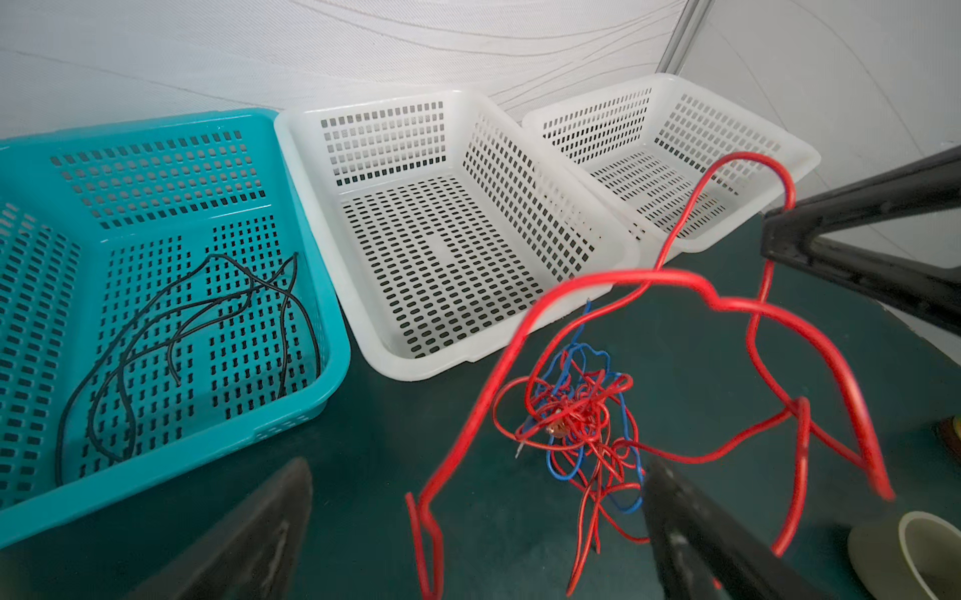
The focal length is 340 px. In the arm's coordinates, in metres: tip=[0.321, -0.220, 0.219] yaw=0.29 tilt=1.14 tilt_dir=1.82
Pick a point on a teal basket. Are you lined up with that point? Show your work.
Teal basket: pixel (165, 282)
Where the gripper would land if it went straight down: (446, 543)
Offset right in the picture ≈ -0.310 m
Offset up in the picture ≈ 0.214 m
Picture right, in the arm's axes = (cos(yaw), sin(yaw)) = (cos(0.29), sin(0.29)) = (0.958, 0.286)
Picture up, in the arm's axes = (-sin(yaw), cos(yaw)) = (-0.286, 0.958)
Move = offset right * picture right + offset up * picture up = -0.310 * (0.958, 0.286) + 0.214 * (-0.286, 0.958) = (-0.358, 0.116) m
Goal = tip + move = (0.321, -0.220) + (-0.358, 0.116) = (-0.037, -0.104) m
Distance to move = sqrt((-0.358)^2 + 0.116^2) = 0.376 m
Lined up (within 0.02 m)? 0.376 >= 0.02, so no
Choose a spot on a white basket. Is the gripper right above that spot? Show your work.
White basket: pixel (452, 219)
Where the gripper would land if it went straight down: (446, 543)
Offset right in the picture ≈ -0.006 m
Offset up in the picture ≈ 0.332 m
Picture right, in the arm's axes = (cos(yaw), sin(yaw)) = (cos(0.29), sin(0.29)) = (0.958, 0.286)
Picture up, in the arm's axes = (-sin(yaw), cos(yaw)) = (-0.286, 0.958)
Move = offset right * picture right + offset up * picture up = -0.006 * (0.958, 0.286) + 0.332 * (-0.286, 0.958) = (-0.101, 0.316) m
Goal = tip + move = (0.321, -0.220) + (-0.101, 0.316) = (0.220, 0.096) m
Distance to move = sqrt((-0.101)^2 + 0.316^2) = 0.332 m
Lined up (within 0.02 m)? 0.332 >= 0.02, so no
